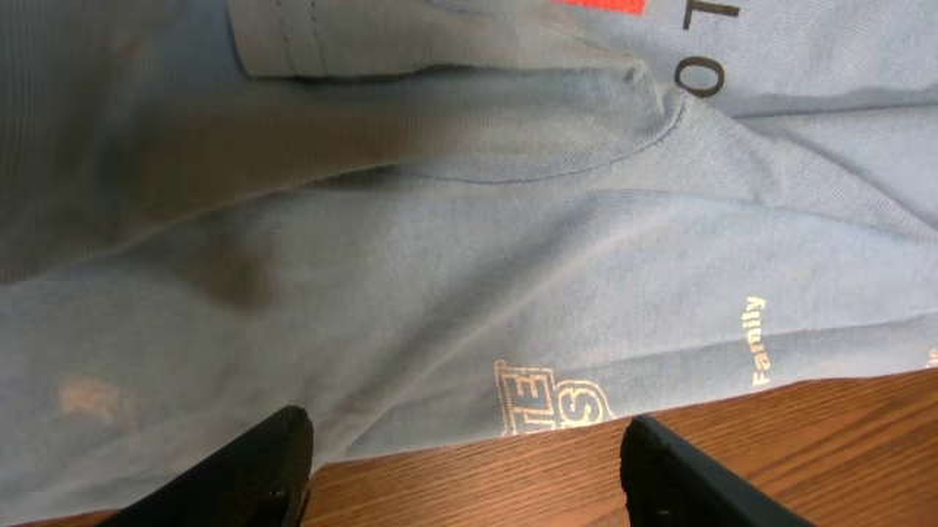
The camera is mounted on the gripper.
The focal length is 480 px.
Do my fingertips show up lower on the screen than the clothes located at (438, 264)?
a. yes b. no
a
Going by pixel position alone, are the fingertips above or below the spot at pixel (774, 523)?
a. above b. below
a
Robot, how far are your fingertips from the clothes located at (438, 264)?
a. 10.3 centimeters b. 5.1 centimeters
b
